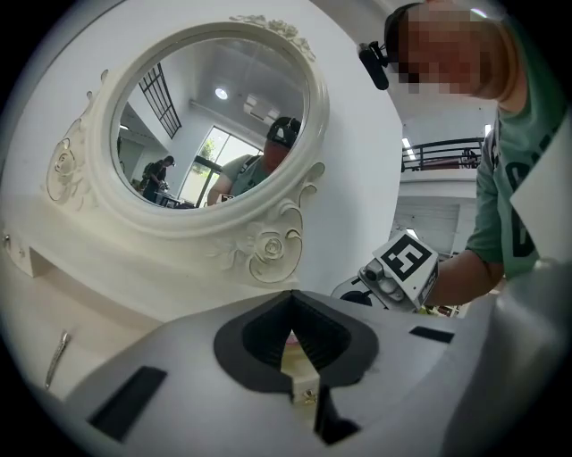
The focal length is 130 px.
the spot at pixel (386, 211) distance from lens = 58.3cm
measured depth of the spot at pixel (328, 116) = 31.3cm
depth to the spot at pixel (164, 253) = 19.0cm
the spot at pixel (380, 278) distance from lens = 15.7cm
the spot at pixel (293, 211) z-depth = 28.6cm
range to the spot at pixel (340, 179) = 37.9cm
